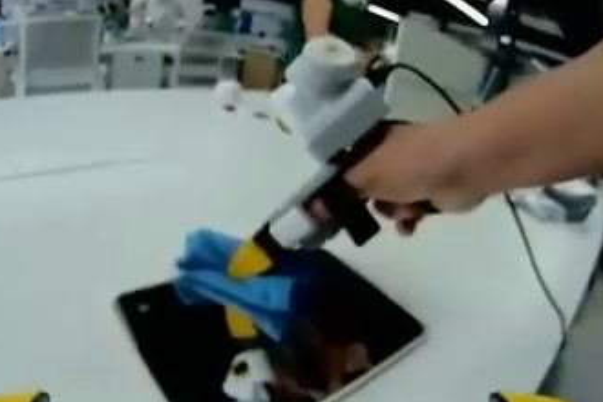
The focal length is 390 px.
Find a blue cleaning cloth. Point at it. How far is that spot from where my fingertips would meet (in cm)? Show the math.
Where the fingertips would meet: at (250, 375), depth ~ 12.4 cm
Blue cleaning cloth: at (267, 298), depth ~ 30.6 cm
Ahead = object depth - fingertip depth = 30.6 - 12.4 = 18.2 cm
Right of the fingertips ~ 1.0 cm
Down from the fingertips ~ 0.7 cm
Distance = sqrt(ahead**2 + right**2 + down**2) = sqrt(18.2**2 + 1.0**2 + 0.7**2) = 18.2 cm
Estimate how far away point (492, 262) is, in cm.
46.0
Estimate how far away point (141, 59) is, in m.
2.746
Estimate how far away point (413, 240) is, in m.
0.482
